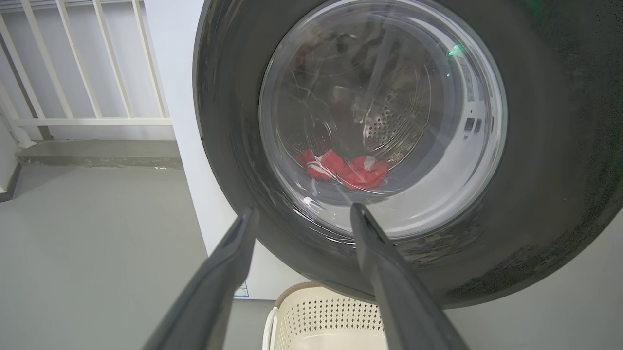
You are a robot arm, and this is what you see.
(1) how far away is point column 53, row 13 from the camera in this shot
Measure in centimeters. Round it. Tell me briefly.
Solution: Roughly 86 cm from the viewpoint.
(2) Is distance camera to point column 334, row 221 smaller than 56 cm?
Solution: Yes.
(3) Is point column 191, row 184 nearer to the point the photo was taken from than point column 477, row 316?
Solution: Yes.
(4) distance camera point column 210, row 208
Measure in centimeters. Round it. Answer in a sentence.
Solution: I'd estimate 44 cm.
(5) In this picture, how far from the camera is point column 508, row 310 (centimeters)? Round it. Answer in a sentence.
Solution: Point column 508, row 310 sits about 55 cm away.
